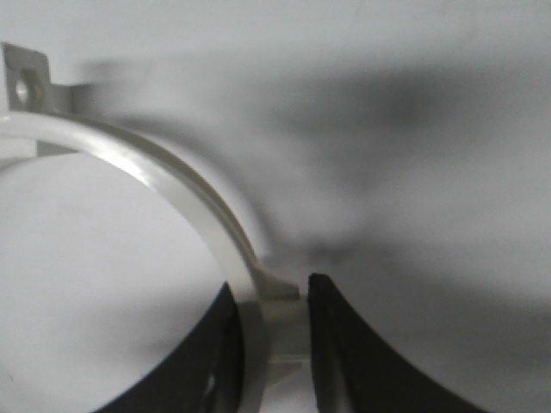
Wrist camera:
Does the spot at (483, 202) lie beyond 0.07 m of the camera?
Yes
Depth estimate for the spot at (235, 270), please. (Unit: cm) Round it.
10 cm
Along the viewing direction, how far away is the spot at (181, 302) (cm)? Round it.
14 cm
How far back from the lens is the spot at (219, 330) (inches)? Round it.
3 in
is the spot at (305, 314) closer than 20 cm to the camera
Yes
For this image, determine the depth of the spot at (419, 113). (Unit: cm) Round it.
13 cm
